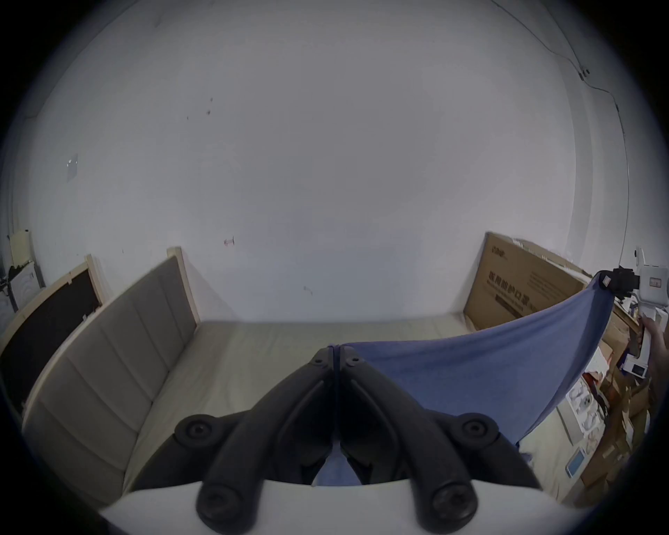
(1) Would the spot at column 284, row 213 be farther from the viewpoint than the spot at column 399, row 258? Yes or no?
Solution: no
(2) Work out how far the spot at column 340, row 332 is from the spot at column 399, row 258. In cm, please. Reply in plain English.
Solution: Around 41.7 cm, point to point.
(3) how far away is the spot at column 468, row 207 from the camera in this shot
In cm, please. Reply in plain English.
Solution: Roughly 76.5 cm from the viewpoint.
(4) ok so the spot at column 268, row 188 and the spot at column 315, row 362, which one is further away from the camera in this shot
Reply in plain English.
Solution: The spot at column 268, row 188 is the farther one.
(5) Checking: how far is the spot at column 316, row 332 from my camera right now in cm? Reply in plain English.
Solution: Around 84.7 cm.
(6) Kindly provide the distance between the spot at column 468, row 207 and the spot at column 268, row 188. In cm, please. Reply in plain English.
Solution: They're about 87.6 cm apart.
